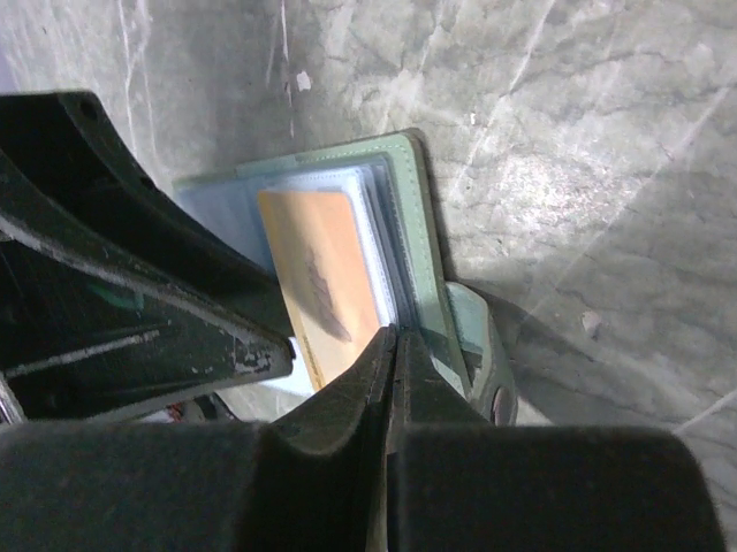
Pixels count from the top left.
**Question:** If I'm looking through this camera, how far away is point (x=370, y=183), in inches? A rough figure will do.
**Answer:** 5 in

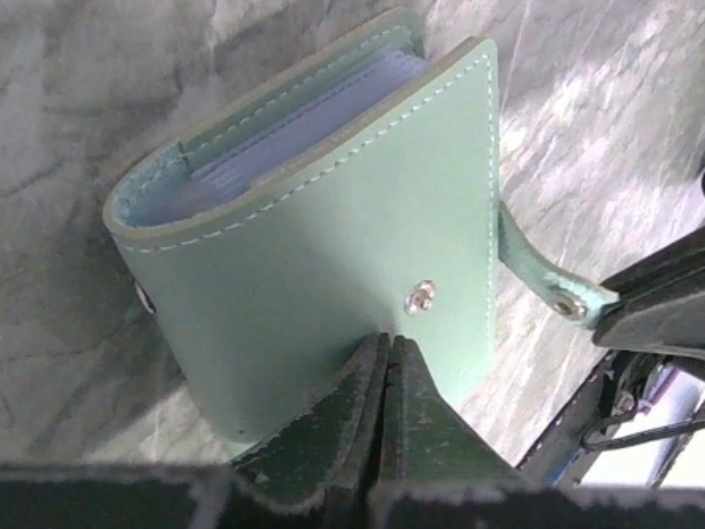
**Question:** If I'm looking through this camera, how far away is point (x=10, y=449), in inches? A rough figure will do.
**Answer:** 5 in

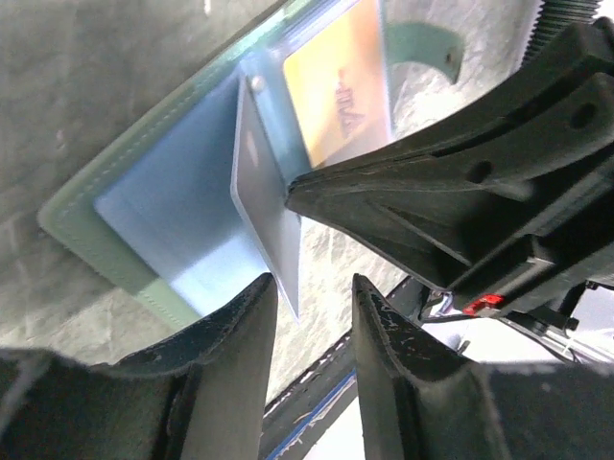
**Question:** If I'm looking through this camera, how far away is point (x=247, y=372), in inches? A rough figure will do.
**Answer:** 4 in

